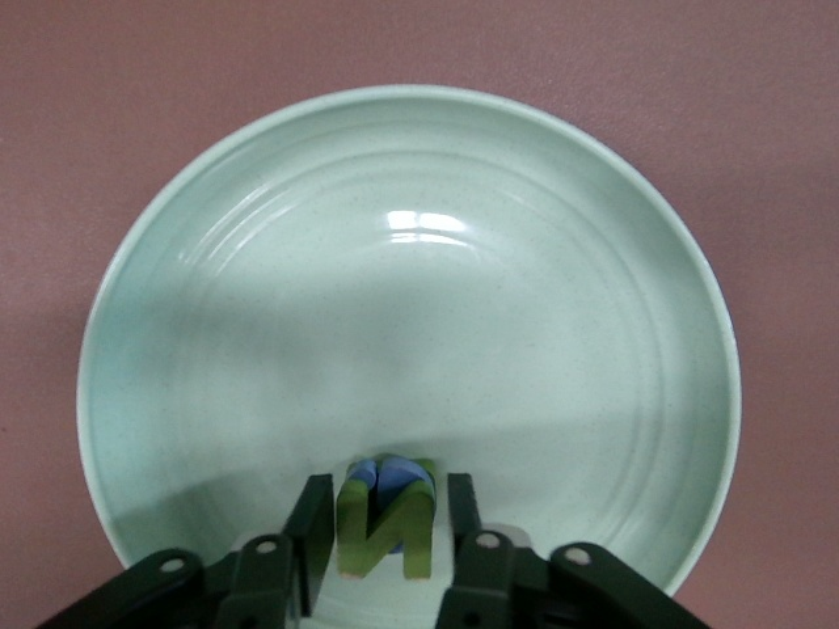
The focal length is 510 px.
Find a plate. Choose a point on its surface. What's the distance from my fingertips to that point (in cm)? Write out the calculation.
Where the fingertips would meet: at (389, 501), depth: about 16.4 cm
Plate: at (407, 288), depth: about 16.5 cm
Ahead = object depth - fingertip depth = 16.5 - 16.4 = 0.1 cm
Right of the fingertips: about 0.6 cm
Down from the fingertips: about -6.9 cm
Distance = sqrt(ahead^2 + right^2 + down^2) = sqrt(0.1^2 + 0.6^2 + (-6.9)^2) = 6.9 cm
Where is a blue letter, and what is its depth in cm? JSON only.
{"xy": [390, 473], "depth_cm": 16.2}
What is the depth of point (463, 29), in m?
0.16
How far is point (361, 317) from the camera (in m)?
0.17
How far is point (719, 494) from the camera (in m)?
0.15
